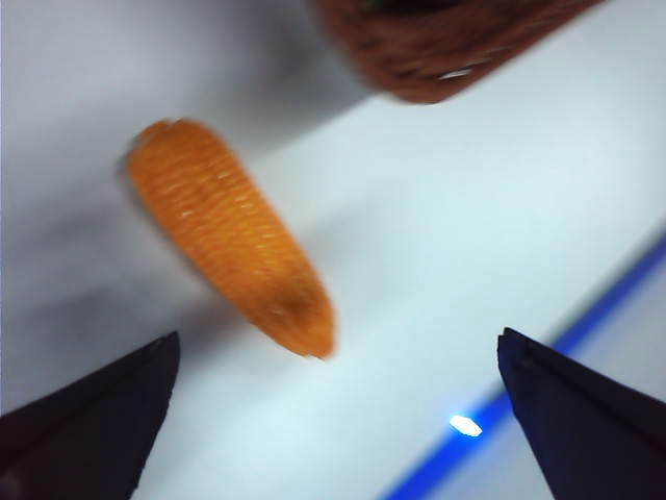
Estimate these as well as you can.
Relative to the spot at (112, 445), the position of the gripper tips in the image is higher.
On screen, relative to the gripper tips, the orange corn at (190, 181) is higher.
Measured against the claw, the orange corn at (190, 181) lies left.
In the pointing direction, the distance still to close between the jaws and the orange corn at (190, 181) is 8.4 cm.
